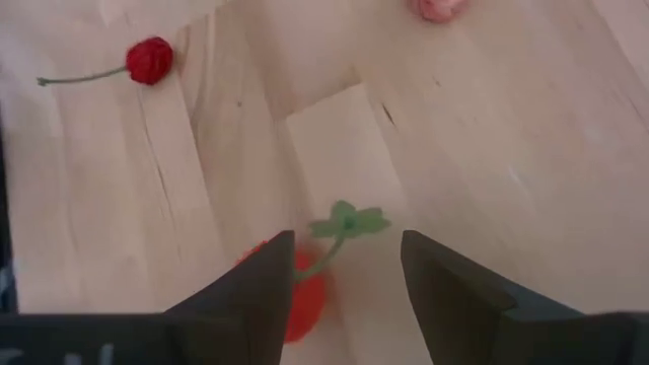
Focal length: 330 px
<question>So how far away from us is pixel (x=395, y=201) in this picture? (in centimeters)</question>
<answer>The camera is 13.8 cm from pixel (x=395, y=201).</answer>
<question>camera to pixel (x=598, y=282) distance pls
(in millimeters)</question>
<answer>Approximately 113 mm.</answer>
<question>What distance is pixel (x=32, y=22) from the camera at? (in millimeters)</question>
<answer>Approximately 235 mm.</answer>
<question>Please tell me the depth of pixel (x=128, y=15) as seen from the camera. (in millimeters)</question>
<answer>Its depth is about 204 mm.</answer>
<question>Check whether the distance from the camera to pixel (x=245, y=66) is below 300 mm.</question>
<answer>yes</answer>
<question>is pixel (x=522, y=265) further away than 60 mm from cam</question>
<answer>yes</answer>
